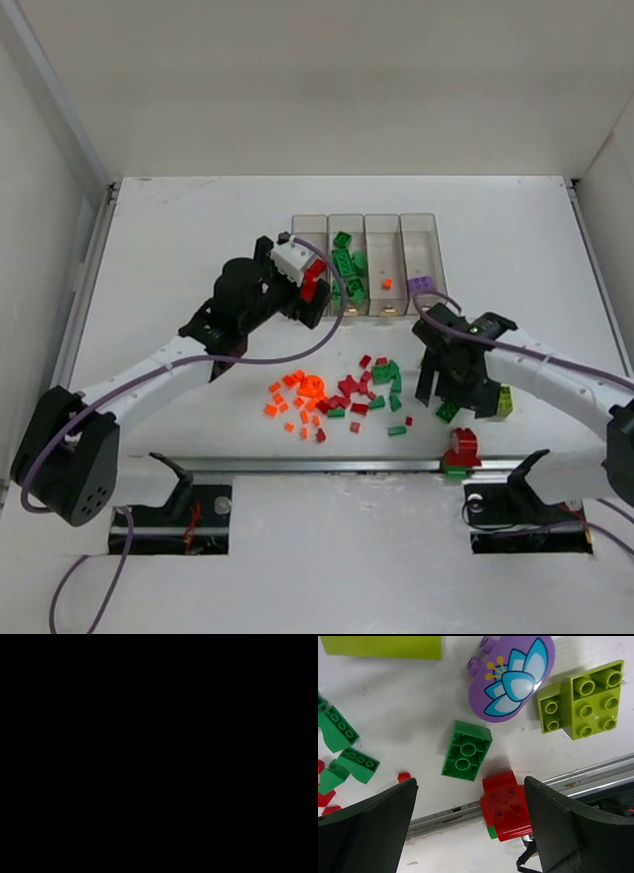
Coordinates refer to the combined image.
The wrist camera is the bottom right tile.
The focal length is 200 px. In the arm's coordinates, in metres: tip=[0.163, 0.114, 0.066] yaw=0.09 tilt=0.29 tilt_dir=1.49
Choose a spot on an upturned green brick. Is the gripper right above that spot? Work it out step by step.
Upturned green brick: pixel (467, 751)
Going straight down, the gripper lands at: (469, 762)
Gap right in the image ≈ -0.002 m
Gap up in the image ≈ 0.010 m
Image right, in the arm's axes = (cos(yaw), sin(yaw)) = (cos(0.09), sin(0.09)) = (0.996, 0.090)
Image up, in the arm's axes = (-sin(yaw), cos(yaw)) = (-0.090, 0.996)
Move = gap right × image right + gap up × image up = -0.002 × (0.996, 0.090) + 0.010 × (-0.090, 0.996) = (-0.003, 0.010) m
Goal = tip + move = (0.163, 0.114) + (-0.003, 0.010) = (0.160, 0.124) m
Distance to move = √((-0.003)² + 0.010²) = 0.010 m
Lined up (within 0.02 m)? 0.010 < 0.02, so yes
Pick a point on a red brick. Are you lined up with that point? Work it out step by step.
Red brick: pixel (505, 806)
Going straight down, the gripper lands at: (469, 762)
Gap right in the image ≈ 0.031 m
Gap up in the image ≈ -0.037 m
Image right, in the arm's axes = (cos(yaw), sin(yaw)) = (cos(0.09), sin(0.09)) = (0.996, 0.090)
Image up, in the arm's axes = (-sin(yaw), cos(yaw)) = (-0.090, 0.996)
Move = gap right × image right + gap up × image up = 0.031 × (0.996, 0.090) + (-0.037) × (-0.090, 0.996) = (0.034, -0.034) m
Goal = tip + move = (0.163, 0.114) + (0.034, -0.034) = (0.197, 0.080) m
Distance to move = √(0.034² + (-0.034)²) = 0.048 m
Lined up (within 0.02 m)? 0.048 ≥ 0.02, so no
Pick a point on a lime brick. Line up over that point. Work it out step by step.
Lime brick: pixel (582, 700)
Going straight down, the gripper lands at: (469, 762)
Gap right in the image ≈ 0.075 m
Gap up in the image ≈ 0.057 m
Image right, in the arm's axes = (cos(yaw), sin(yaw)) = (cos(0.09), sin(0.09)) = (0.996, 0.090)
Image up, in the arm's axes = (-sin(yaw), cos(yaw)) = (-0.090, 0.996)
Move = gap right × image right + gap up × image up = 0.075 × (0.996, 0.090) + 0.057 × (-0.090, 0.996) = (0.070, 0.064) m
Goal = tip + move = (0.163, 0.114) + (0.070, 0.064) = (0.233, 0.178) m
Distance to move = √(0.070² + 0.064²) = 0.095 m
Lined up already (within 0.02 m)? 0.095 ≥ 0.02, so no
